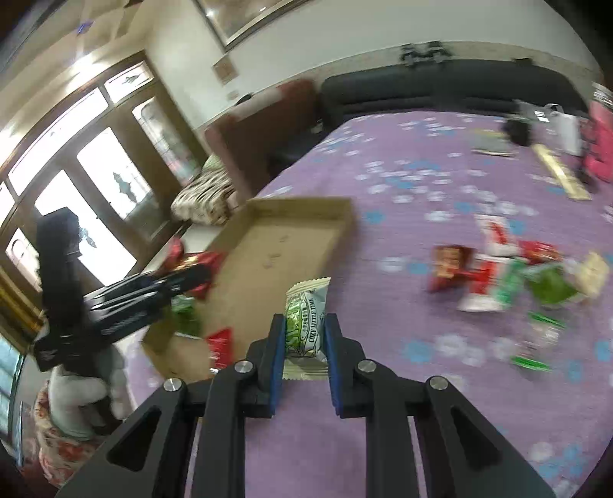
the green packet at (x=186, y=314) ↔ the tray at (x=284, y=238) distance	7 in
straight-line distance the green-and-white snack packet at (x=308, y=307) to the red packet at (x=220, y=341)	6 in
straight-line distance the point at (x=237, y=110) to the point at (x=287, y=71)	33 in
